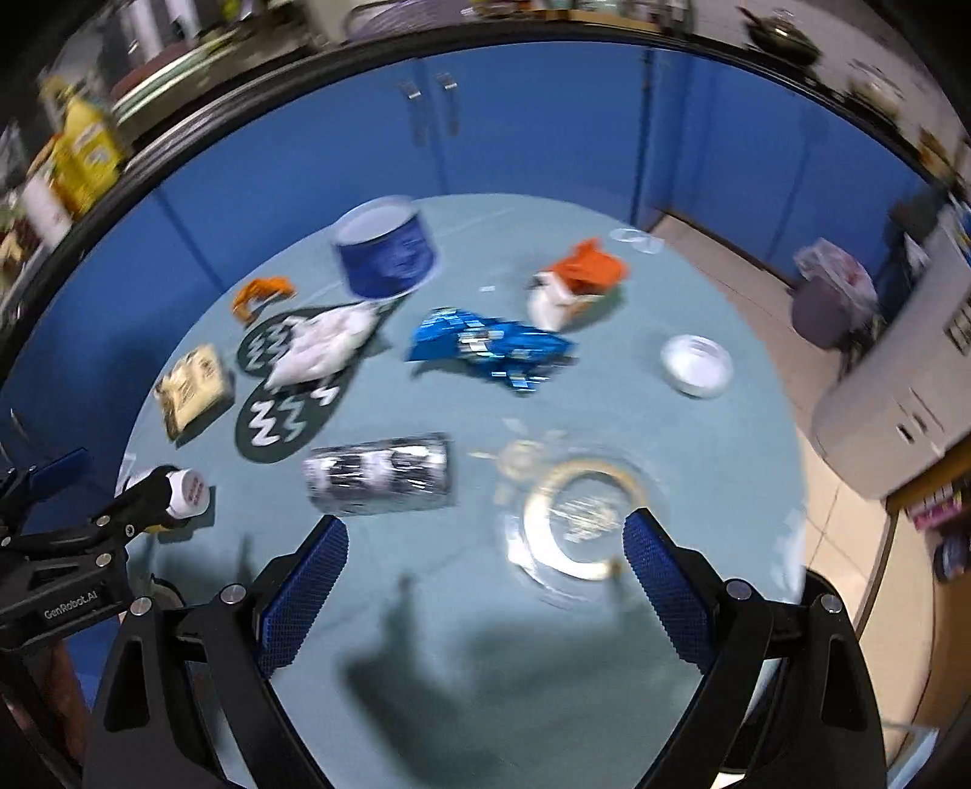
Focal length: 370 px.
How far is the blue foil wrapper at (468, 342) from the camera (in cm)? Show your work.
Real size ~ 8.3 cm
Opposite edges: (417, 328), (552, 366)
Size in the image = sqrt((552 - 417)**2 + (366 - 328)**2) = 140 px
Distance = focal length * real size / size in the image = 370 * 8.3 / 140 = 21.9 cm
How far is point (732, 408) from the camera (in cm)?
19.0
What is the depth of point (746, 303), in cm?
100.4
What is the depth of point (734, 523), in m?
0.157
